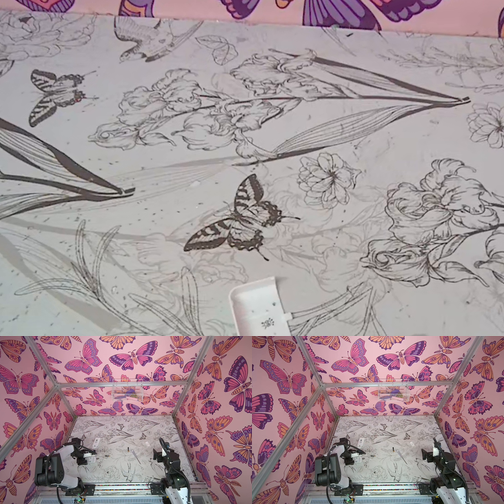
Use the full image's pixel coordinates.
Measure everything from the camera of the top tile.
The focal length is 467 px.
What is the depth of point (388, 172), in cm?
41.5
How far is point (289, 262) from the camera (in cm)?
35.6
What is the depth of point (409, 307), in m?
0.331
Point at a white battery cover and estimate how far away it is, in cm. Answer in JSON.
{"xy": [261, 319], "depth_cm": 32.4}
